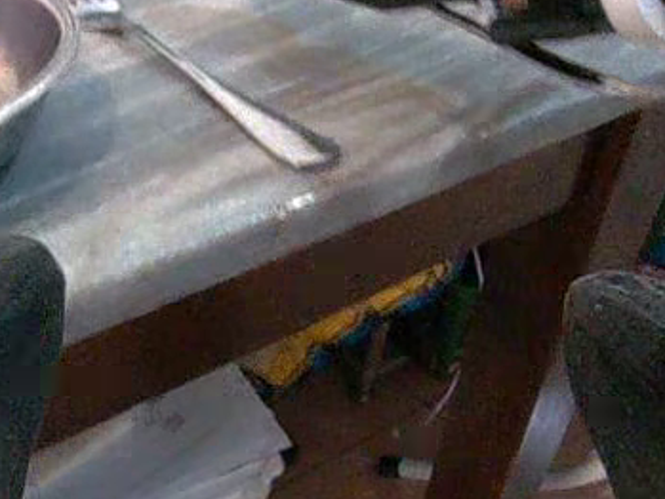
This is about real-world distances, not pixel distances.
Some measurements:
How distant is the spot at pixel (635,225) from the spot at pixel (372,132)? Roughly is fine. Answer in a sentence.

I'd say 24 cm.

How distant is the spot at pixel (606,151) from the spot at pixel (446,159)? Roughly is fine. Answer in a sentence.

I'd say 16 cm.

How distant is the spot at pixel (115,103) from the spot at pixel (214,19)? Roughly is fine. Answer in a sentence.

I'd say 9 cm.

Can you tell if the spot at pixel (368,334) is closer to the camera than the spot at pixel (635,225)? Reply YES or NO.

NO

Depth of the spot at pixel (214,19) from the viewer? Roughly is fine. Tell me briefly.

Maybe 33 cm.

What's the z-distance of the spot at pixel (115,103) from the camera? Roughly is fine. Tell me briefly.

Looks like 26 cm.

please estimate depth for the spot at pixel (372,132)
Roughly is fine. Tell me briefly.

26 cm or so.

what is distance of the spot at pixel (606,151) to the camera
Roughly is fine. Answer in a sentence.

I'd estimate 39 cm.

